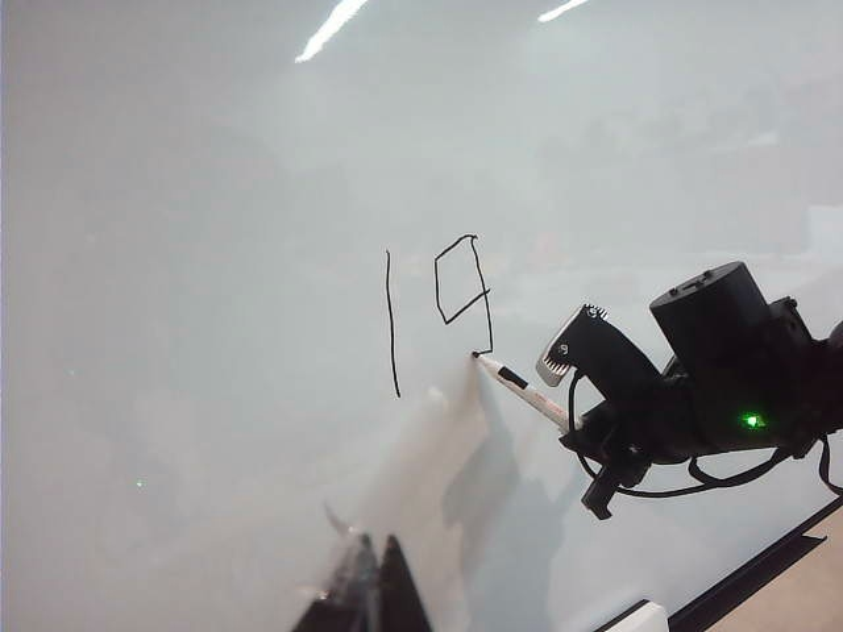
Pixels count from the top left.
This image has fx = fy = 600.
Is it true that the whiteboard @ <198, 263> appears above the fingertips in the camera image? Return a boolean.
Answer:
True
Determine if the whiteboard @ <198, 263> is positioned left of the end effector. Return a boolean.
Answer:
True
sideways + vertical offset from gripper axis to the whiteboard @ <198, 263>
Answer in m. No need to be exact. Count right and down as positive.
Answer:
[-0.17, 0.10]
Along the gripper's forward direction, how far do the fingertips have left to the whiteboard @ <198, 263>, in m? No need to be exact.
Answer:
0.34
